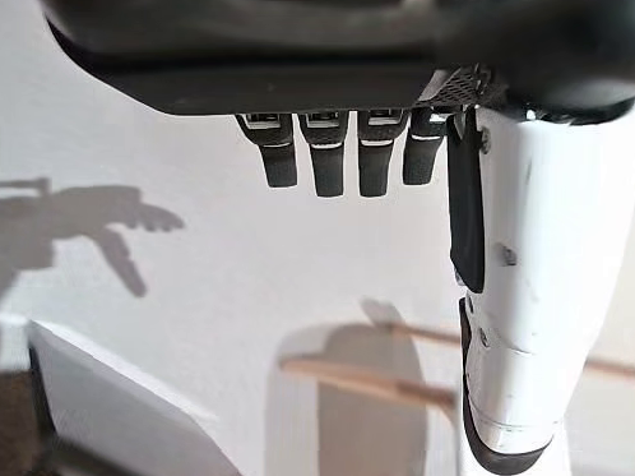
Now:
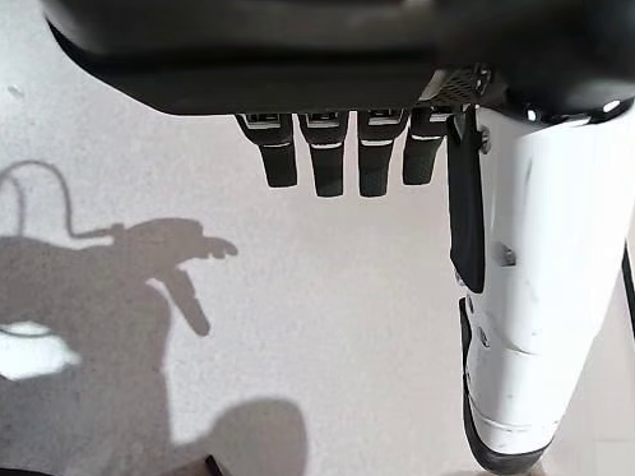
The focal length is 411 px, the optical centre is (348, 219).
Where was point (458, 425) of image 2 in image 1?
[320, 286]
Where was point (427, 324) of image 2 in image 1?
[287, 197]
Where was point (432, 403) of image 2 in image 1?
[293, 268]
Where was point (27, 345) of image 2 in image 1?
out of view
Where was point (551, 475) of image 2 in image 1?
[411, 323]
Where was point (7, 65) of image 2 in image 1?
out of view
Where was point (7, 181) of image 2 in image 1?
out of view
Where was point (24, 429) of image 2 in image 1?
out of view
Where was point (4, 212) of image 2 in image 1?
out of view
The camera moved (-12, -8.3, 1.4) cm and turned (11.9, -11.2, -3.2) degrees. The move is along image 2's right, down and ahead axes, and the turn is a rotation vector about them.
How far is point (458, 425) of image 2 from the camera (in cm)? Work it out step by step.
Same point in image 1: (320, 286)
Lens distortion: small
Without the rotation = (320, 286) rotated by (-11.9, 11.2, 3.2) degrees = (395, 379)
Disparity in x = 395 - 458 = -63 px
Pixels from centre = 395 - 348 = 47 px
Depth = (focal length × move right - pixels from centre × move ahead) / disparity = (411 × (-12) - 47 × 1.4) / (-63) = (-4932 - 65.8) / (-63) = -4997.8 / (-63) = 79.3 cm
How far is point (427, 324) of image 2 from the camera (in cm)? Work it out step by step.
Same point in image 1: (287, 197)
Lens distortion: small
Without the rotation = (287, 197) rotated by (-11.9, 11.2, 3.2) degrees = (367, 282)
Disparity in x = 367 - 427 = -60 px
Pixels from centre = 367 - 348 = 19 px
Depth = (focal length × move right - pixels from centre × move ahead) / disparity = (411 × (-12) - 19 × 1.4) / (-60) = (-4932 - 26.6) / (-60) = -4958.6 / (-60) = 82.6 cm
